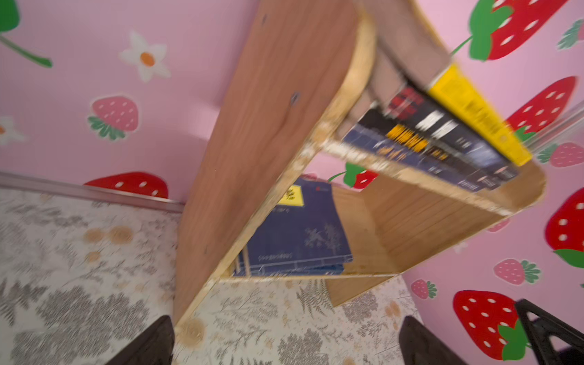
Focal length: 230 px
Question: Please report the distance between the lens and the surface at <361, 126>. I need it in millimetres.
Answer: 133

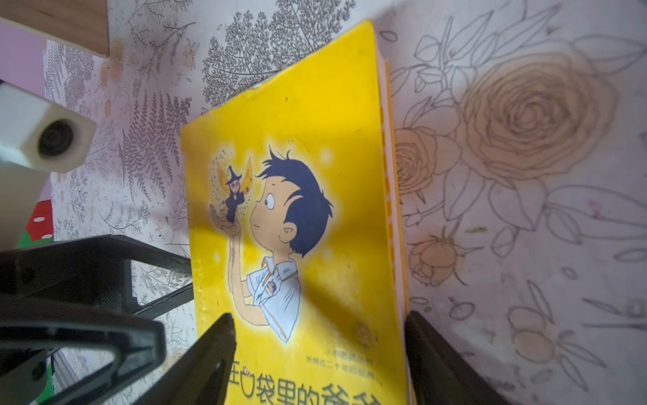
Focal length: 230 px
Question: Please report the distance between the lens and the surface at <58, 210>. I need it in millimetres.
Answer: 439

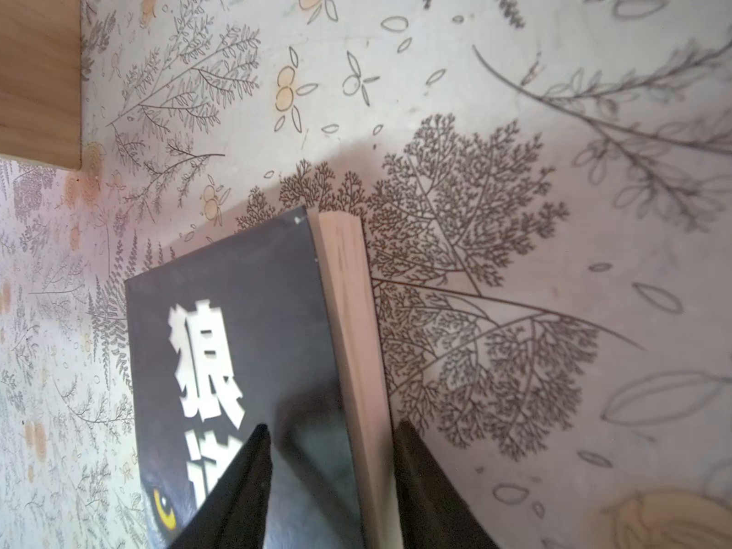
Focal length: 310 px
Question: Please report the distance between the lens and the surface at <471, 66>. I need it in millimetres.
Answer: 91

